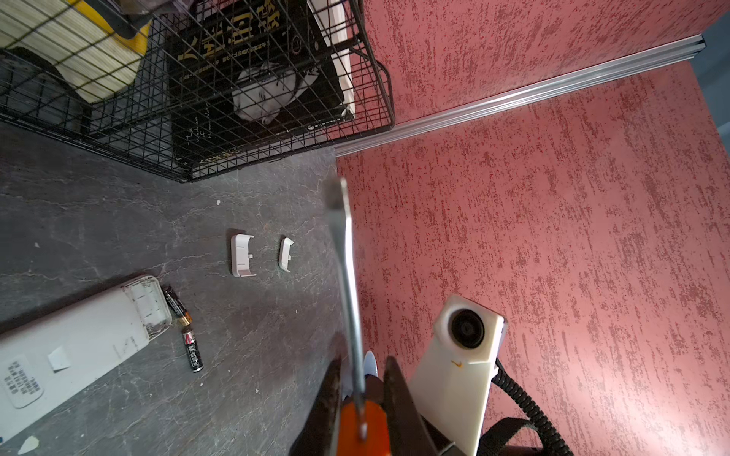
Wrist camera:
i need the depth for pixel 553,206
about 0.670 m
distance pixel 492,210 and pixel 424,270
about 0.243 m
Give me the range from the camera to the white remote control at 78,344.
about 0.181 m
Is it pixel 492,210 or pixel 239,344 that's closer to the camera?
pixel 239,344
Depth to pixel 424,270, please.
about 0.743 m
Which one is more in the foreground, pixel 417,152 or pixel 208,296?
pixel 208,296
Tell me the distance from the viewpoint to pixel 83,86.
about 0.186 m
